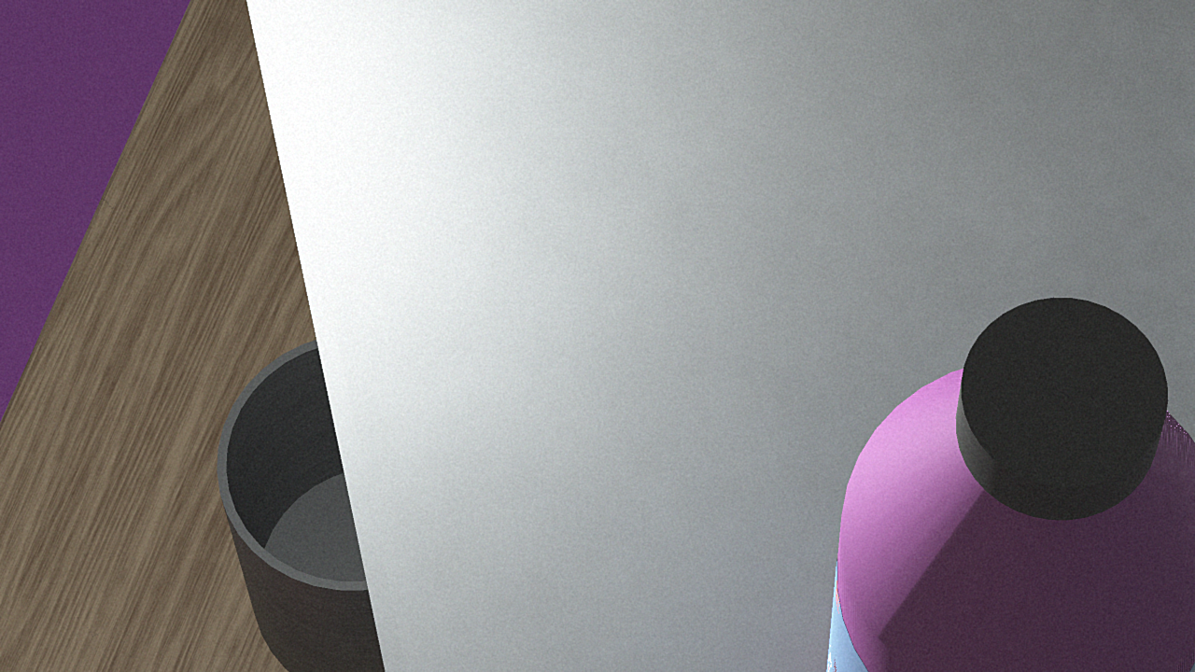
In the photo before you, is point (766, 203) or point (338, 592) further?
point (338, 592)

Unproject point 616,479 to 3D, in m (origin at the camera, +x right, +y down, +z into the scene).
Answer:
(0.004, 0.028, 0.788)

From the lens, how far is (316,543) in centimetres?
141.1

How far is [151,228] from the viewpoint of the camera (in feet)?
4.81

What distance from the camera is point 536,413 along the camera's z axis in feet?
2.60

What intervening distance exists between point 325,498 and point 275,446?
5.6 centimetres

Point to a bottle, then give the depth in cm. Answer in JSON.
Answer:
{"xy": [1024, 511], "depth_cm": 59.5}

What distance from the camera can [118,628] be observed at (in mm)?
1404

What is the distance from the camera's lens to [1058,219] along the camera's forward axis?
809 millimetres

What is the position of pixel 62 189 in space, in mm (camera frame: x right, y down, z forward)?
(-329, -90, 2501)

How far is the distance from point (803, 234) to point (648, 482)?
0.06m

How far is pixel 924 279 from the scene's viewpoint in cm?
80.4

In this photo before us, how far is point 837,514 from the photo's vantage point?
0.78 m

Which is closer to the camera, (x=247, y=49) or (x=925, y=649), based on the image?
(x=925, y=649)

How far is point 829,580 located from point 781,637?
0.049 feet

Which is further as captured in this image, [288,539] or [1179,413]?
[288,539]

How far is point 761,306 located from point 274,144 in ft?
2.28

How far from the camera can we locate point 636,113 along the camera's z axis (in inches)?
32.30
